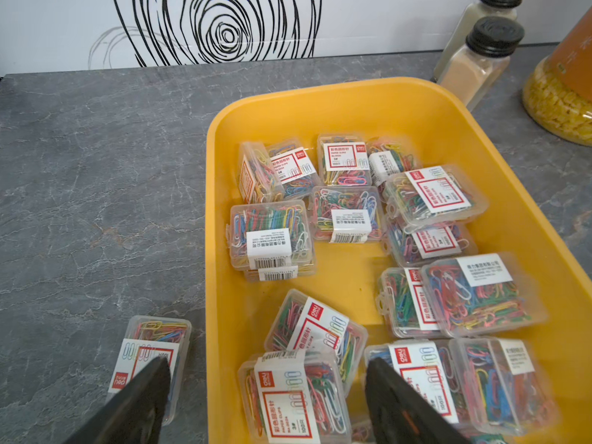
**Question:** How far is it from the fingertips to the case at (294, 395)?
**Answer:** 8.9 cm

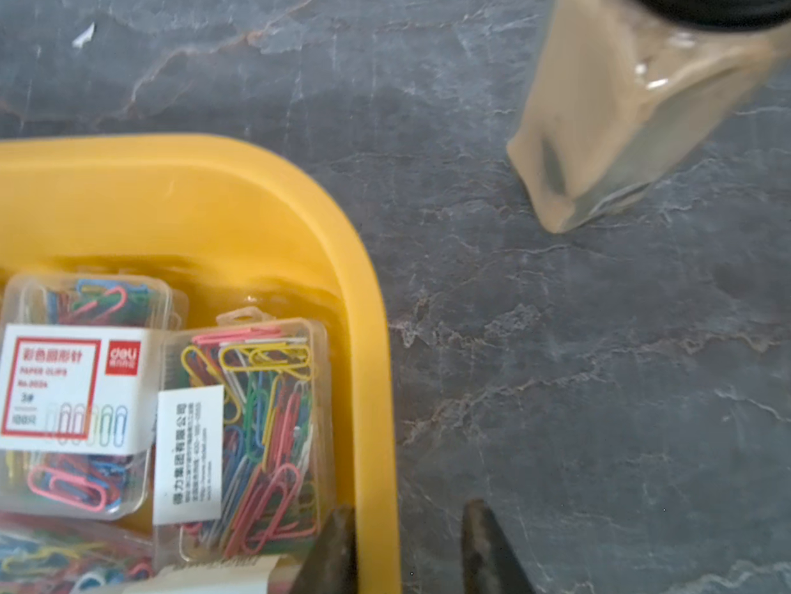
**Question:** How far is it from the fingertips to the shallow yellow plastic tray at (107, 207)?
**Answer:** 11.2 cm

